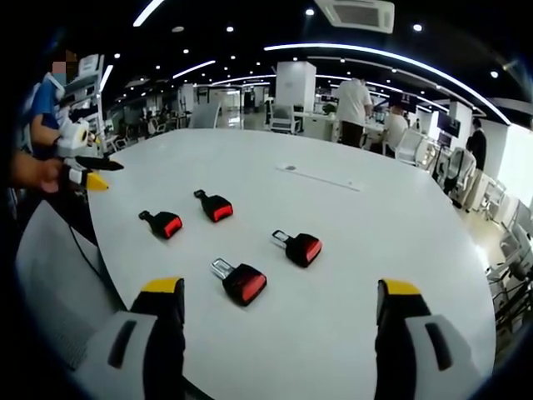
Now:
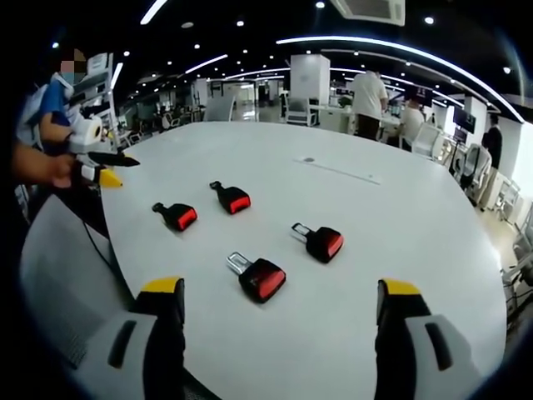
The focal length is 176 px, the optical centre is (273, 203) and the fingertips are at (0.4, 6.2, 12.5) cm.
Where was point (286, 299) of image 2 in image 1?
[268, 302]
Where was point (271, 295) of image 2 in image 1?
[253, 298]
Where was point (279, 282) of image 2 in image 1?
[260, 286]
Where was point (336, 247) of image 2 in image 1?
[314, 253]
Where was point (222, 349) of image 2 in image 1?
[209, 350]
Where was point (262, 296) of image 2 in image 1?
[245, 299]
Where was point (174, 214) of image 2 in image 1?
[160, 222]
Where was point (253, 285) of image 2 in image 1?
[236, 289]
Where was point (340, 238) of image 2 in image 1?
[318, 244]
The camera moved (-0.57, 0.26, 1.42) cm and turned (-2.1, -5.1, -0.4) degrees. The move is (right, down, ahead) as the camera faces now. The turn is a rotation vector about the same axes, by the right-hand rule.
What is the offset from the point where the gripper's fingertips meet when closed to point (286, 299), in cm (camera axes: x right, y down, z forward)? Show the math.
In image 1: (268, 302)
Lens distortion: too large to triangulate
Depth by eye ~ 20.5 cm
Right of the camera ~ 1.8 cm
Down from the camera ~ 12.5 cm
From the fingertips = (right, down, depth) - fingertips = (1.8, 12.5, 20.5) - (0.4, 6.2, 12.5) = (1.4, 6.3, 8.0) cm
Between the fingers? no
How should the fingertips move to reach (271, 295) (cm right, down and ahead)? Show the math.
In image 1: (253, 298)
Lens distortion: too large to triangulate
Depth by eye ~ 20.5 cm
Right of the camera ~ -0.2 cm
Down from the camera ~ 11.8 cm
From the fingertips = (right, down, depth) - fingertips = (-0.2, 11.8, 20.5) - (0.4, 6.2, 12.5) = (-0.6, 5.6, 8.0) cm
Between the fingers? no
